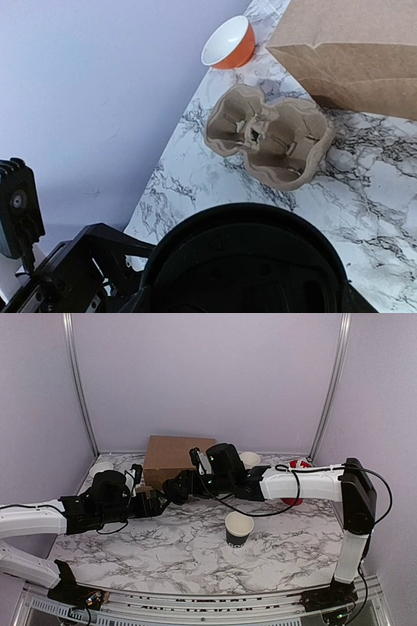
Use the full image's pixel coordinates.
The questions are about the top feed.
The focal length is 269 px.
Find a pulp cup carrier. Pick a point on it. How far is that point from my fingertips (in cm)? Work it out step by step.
Where the fingertips would meet: pixel (244, 302), depth ≈ 9.4 cm
Pulp cup carrier: pixel (267, 134), depth ≈ 31.9 cm
Ahead = object depth − fingertip depth = 31.9 − 9.4 = 22.5 cm
Right of the fingertips ≈ 2.9 cm
Down from the fingertips ≈ -9.0 cm
Distance = √(ahead² + right² + down²) = √(22.5² + 2.9² + (-9.0)²) = 24.4 cm
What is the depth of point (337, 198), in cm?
27.0
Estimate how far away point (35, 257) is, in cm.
14.3
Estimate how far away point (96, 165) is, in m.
0.54
